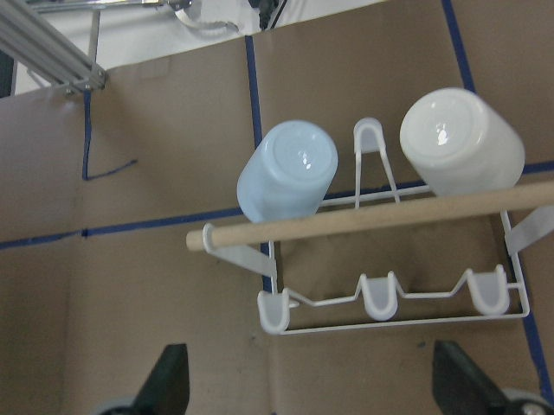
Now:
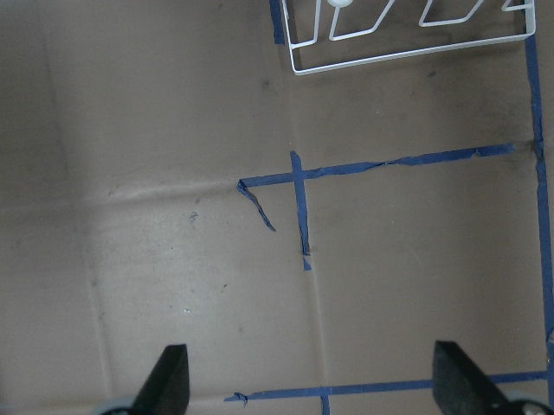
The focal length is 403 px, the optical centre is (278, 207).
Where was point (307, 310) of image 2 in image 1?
out of view
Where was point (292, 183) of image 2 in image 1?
out of view
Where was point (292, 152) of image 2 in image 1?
[273, 413]
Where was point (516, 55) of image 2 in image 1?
[514, 334]
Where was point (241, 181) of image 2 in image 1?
out of view
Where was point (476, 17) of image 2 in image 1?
[463, 292]
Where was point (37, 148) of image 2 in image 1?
[42, 377]
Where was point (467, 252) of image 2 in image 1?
out of view
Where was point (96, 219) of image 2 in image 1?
out of view
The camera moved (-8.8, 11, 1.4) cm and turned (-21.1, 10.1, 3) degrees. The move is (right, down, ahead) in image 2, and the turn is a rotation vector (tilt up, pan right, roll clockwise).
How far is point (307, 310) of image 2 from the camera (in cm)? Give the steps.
Same point in image 1: out of view, so can't triangulate
Estimated depth ≈ 44.0 cm
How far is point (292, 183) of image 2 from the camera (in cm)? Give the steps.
Same point in image 1: out of view, so can't triangulate
Estimated depth ≈ 42.7 cm
